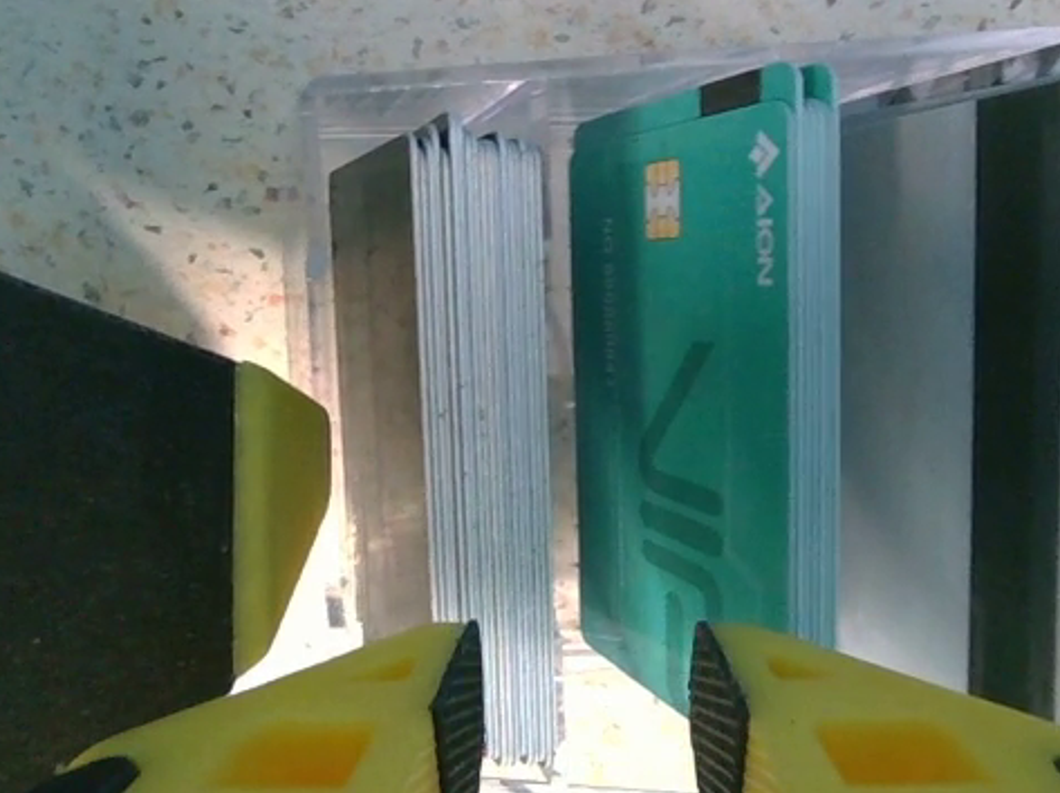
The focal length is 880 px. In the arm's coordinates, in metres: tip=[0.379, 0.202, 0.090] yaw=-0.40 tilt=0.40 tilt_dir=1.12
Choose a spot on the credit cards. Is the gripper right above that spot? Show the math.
Credit cards: pixel (695, 422)
Going straight down, the gripper lands at: (578, 533)
Gap right in the picture ≈ 0.016 m
Gap up in the picture ≈ 0.022 m
Picture right, in the arm's axes = (cos(yaw), sin(yaw)) = (cos(-0.40), sin(-0.40)) = (0.921, -0.389)
Picture up, in the arm's axes = (-sin(yaw), cos(yaw)) = (0.389, 0.921)
Move = gap right × picture right + gap up × picture up = 0.016 × (0.921, -0.389) + 0.022 × (0.389, 0.921) = (0.023, 0.014) m
New position = tip + move = (0.379, 0.202) + (0.023, 0.014) = (0.402, 0.216) m
Distance to move = √(0.023² + 0.014²) = 0.027 m
Lined up (within 0.02 m)? 0.027 ≥ 0.02, so no
